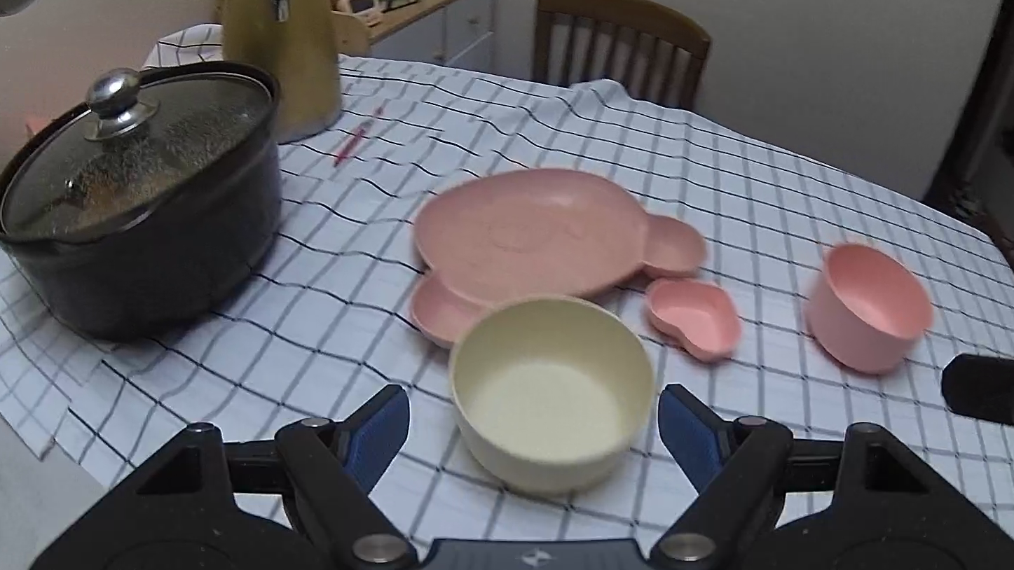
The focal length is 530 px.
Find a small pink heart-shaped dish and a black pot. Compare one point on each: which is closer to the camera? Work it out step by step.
Small pink heart-shaped dish: pixel (695, 316), depth ≈ 39.6 cm
Black pot: pixel (141, 222), depth ≈ 24.2 cm
Comparison: 24.2 < 39.6
Closer to the camera: black pot
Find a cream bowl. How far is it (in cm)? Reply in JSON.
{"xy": [551, 398], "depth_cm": 33.3}
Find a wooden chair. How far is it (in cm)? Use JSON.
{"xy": [618, 40], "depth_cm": 120.3}
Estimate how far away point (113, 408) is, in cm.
26.7
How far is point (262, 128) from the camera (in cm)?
32.2
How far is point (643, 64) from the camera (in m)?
1.200
